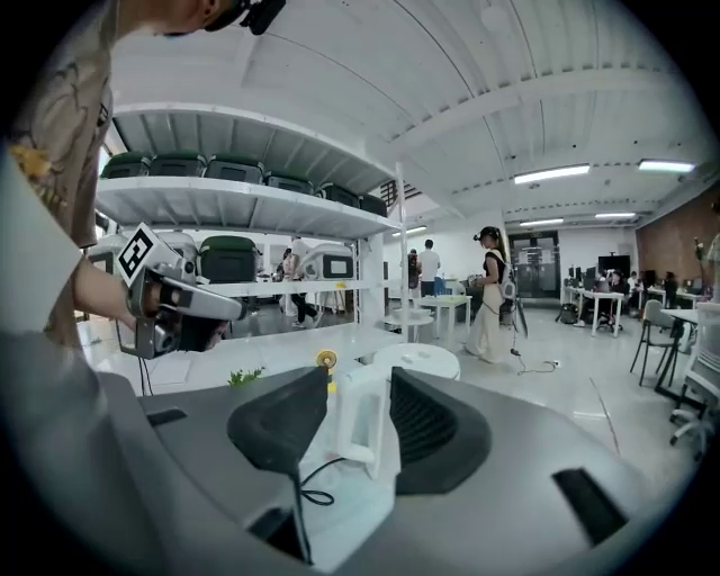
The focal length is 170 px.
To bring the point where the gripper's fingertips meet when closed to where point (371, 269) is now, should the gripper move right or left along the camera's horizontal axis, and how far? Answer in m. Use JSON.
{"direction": "right", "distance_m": 0.116}

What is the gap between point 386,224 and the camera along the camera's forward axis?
1120 mm

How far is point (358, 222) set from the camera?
3.593 ft

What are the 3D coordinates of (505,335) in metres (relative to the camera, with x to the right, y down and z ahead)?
(2.536, 0.880, 2.376)

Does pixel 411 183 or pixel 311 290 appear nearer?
pixel 311 290

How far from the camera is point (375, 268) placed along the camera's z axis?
5.390 feet

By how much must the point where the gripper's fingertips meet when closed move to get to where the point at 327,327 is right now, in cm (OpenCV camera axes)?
(-28.2, 32.6, 136.9)

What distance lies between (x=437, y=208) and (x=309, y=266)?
3.94 meters

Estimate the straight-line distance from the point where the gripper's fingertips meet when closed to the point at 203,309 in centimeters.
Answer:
16.5

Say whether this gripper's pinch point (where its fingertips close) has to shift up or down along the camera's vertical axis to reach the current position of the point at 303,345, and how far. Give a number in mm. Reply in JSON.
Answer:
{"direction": "down", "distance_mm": 331}

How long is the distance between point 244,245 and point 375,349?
36.67 inches

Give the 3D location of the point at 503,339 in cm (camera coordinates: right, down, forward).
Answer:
(237.1, 89.2, 226.4)

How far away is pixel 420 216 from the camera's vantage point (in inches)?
169.64

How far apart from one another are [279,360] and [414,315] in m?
1.24

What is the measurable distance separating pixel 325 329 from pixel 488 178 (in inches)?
151.55

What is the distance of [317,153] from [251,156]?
449 mm

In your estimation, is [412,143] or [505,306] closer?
[412,143]

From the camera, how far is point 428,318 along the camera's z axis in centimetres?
149.7

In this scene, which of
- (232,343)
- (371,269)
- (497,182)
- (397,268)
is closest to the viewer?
(232,343)

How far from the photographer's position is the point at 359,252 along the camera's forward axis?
166.4 centimetres

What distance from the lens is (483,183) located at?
8.907 feet

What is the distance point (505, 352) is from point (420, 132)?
3.13 m

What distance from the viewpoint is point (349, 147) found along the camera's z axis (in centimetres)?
91.4

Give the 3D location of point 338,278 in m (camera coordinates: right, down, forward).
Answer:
(-0.142, -0.045, 1.071)

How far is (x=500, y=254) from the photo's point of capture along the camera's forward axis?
159.5 cm

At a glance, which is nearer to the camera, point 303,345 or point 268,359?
point 268,359

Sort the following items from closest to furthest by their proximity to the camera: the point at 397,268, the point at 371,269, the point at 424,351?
the point at 424,351, the point at 371,269, the point at 397,268
